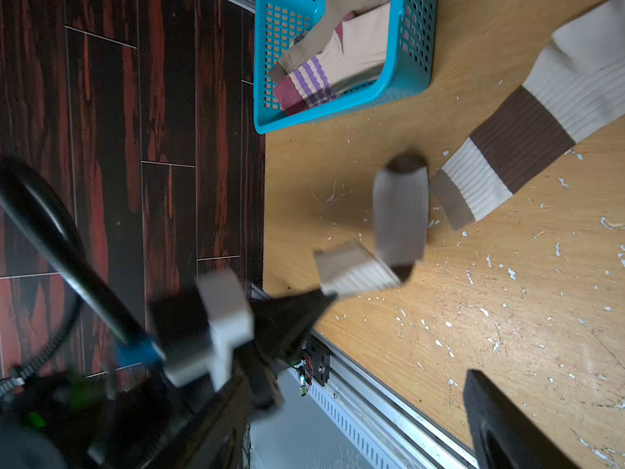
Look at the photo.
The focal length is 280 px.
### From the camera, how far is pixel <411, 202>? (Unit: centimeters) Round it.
33cm

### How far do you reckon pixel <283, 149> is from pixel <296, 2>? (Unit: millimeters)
259mm

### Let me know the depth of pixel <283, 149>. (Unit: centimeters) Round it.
66cm

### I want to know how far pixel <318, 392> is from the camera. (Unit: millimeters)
551mm

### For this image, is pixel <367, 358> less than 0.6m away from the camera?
yes

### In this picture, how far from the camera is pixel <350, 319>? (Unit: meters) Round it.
0.47m

